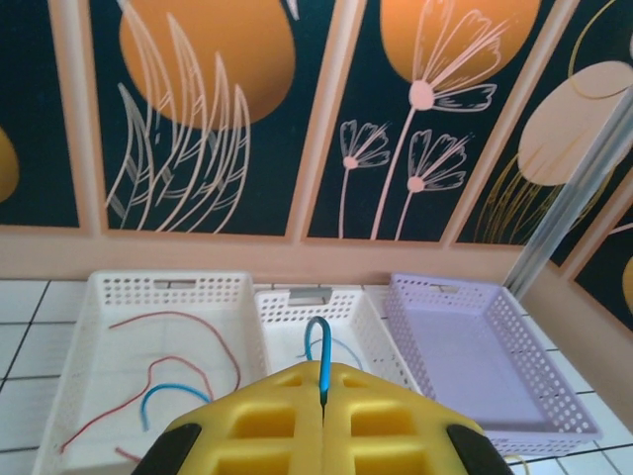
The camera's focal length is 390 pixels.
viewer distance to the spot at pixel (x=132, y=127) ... 56.7 cm
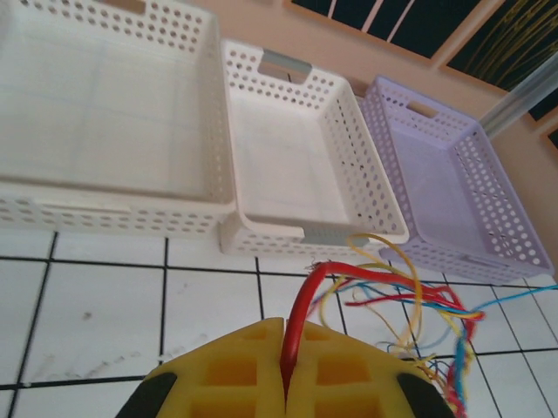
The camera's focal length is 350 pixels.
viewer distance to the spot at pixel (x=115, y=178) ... 36.7 cm
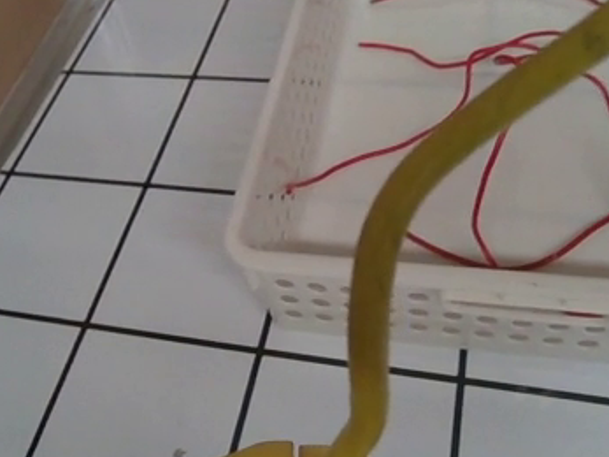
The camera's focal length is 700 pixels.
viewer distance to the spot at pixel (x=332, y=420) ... 32.6 cm
